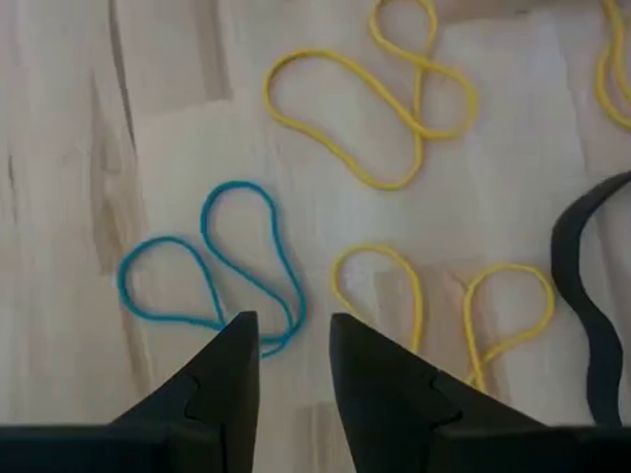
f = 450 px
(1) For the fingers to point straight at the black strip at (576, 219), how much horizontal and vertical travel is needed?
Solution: Right: 11.1 cm, up: 1.0 cm
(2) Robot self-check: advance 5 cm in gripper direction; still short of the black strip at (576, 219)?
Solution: Yep
